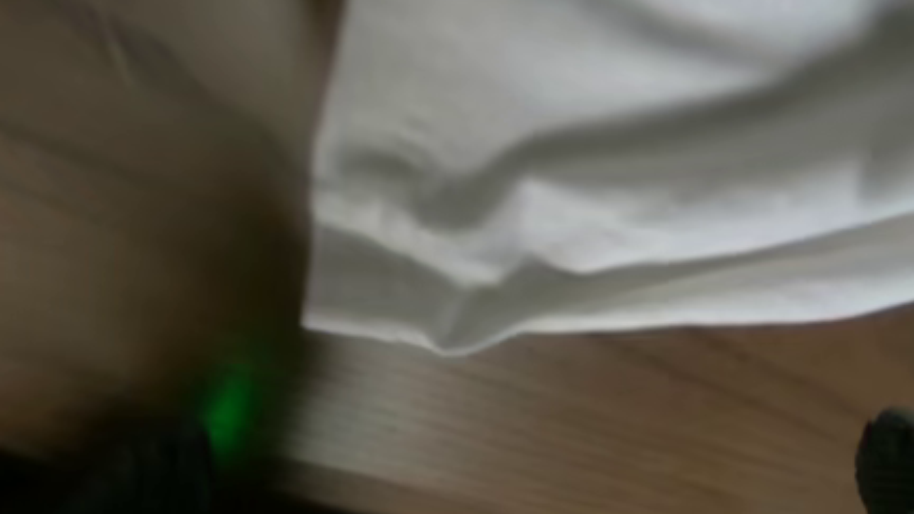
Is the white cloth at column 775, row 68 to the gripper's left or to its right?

right

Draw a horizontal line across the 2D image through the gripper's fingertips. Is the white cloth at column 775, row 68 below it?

no

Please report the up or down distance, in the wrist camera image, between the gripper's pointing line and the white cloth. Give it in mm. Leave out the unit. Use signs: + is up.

+40

